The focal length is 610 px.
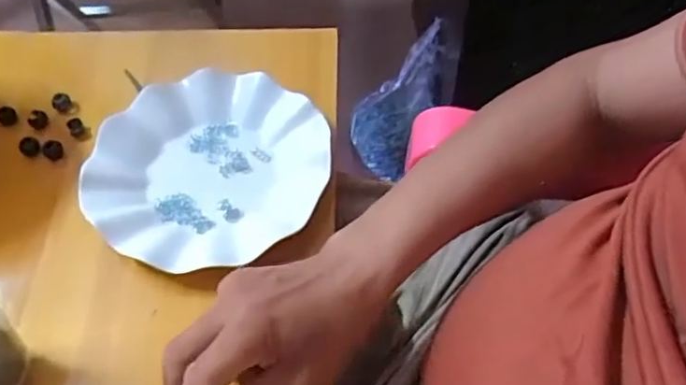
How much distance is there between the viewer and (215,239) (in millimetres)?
453

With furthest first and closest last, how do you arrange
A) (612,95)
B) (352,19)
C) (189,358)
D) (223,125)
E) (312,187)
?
(352,19), (223,125), (312,187), (612,95), (189,358)

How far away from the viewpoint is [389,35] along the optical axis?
4.978ft

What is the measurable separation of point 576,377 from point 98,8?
1181 mm

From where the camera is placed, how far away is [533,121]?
424 mm

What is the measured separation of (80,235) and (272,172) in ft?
0.538

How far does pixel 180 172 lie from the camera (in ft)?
1.603

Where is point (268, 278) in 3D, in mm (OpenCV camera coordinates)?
(-45, 51, 370)

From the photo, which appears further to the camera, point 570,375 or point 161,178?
point 161,178

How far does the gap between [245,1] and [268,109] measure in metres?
0.867

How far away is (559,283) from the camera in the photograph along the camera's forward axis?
1.138 feet

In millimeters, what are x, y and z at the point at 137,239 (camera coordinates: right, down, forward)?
(-147, 34, 439)

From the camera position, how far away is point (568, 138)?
41.7 cm

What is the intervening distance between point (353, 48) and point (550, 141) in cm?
113.8

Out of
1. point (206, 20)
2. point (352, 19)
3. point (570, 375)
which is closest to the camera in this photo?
point (570, 375)

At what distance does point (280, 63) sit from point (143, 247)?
0.260 m

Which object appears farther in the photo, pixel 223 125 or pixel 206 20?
pixel 206 20

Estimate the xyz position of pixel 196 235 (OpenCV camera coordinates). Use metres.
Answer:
(-0.108, 0.031, 0.455)

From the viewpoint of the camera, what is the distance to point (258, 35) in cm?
59.1

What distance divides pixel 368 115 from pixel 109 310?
0.704 m

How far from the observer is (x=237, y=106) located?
0.519 meters

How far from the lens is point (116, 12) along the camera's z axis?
123.4cm
